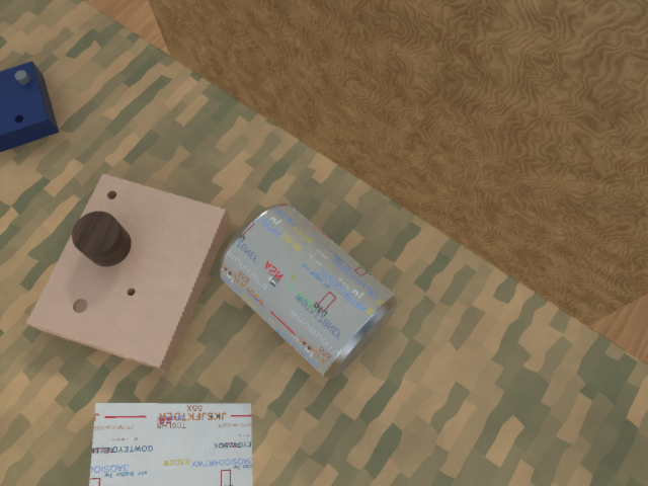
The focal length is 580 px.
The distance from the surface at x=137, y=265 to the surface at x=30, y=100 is 184 mm.
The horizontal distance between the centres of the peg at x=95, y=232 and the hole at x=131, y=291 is 42 mm.
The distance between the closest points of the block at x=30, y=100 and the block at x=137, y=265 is 75 mm.
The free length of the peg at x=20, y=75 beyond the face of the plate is 7 mm.
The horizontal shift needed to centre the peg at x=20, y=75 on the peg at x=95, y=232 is 181 mm.
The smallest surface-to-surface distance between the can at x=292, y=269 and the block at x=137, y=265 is 21 mm.
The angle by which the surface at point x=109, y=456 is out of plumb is 56 deg.
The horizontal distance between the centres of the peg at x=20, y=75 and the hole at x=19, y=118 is 40 mm.
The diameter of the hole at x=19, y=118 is 7 mm.
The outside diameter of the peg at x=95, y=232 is 34 mm.
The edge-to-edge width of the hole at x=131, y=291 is 6 mm.
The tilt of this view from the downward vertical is 21 deg.
